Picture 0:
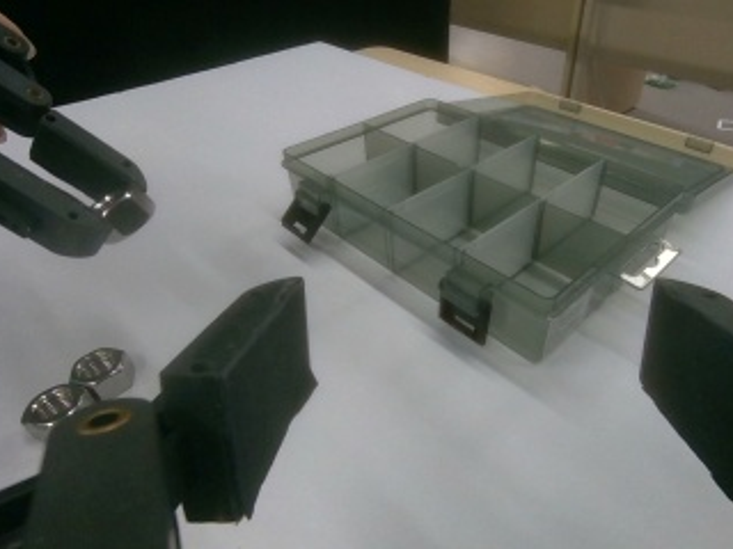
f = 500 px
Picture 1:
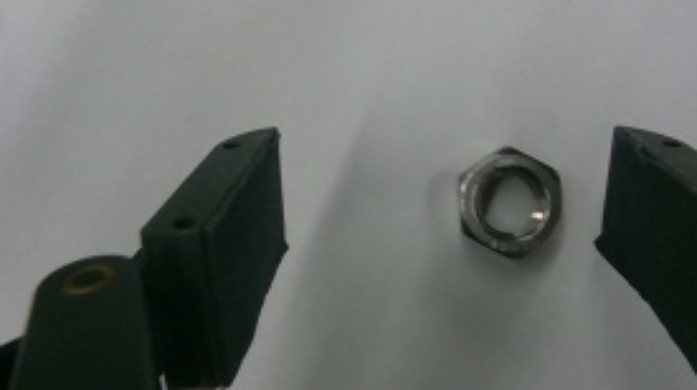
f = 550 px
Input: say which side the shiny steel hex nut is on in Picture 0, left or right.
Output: Left.
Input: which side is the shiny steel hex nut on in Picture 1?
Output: Right.
